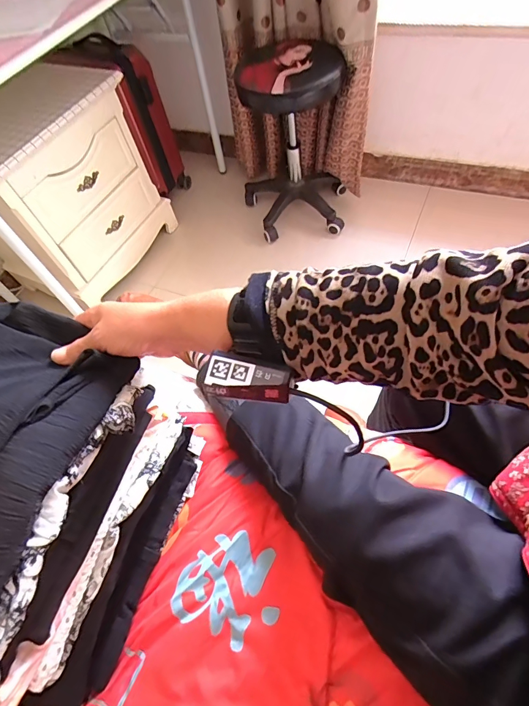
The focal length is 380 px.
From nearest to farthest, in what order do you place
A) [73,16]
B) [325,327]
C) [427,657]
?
[325,327], [427,657], [73,16]

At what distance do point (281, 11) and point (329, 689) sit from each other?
1506mm

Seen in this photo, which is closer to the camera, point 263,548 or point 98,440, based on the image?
point 98,440

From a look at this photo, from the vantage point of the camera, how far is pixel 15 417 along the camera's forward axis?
1.003 ft

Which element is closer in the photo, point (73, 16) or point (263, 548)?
point (263, 548)

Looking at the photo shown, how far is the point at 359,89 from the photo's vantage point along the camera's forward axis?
3.520 feet

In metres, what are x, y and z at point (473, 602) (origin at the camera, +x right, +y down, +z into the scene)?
(0.176, 0.210, 0.323)

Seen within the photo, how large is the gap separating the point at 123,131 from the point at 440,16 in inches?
37.58

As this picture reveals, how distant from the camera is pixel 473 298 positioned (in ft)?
0.71

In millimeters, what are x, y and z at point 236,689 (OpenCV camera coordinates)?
(-28, 335, 382)

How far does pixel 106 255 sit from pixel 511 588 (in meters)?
1.32

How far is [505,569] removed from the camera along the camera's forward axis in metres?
0.34

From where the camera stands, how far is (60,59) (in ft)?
3.89

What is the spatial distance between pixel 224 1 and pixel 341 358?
4.427ft

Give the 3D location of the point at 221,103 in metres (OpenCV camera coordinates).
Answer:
(-0.160, -0.938, 1.440)

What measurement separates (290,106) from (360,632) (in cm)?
116.6

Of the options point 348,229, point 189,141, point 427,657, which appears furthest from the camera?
point 189,141

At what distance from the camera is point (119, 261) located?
1343 millimetres

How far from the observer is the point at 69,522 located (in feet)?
1.09

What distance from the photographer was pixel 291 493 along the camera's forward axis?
417mm

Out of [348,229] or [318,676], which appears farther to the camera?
[348,229]

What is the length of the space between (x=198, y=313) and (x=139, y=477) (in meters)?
0.22

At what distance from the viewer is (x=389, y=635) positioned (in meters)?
0.34
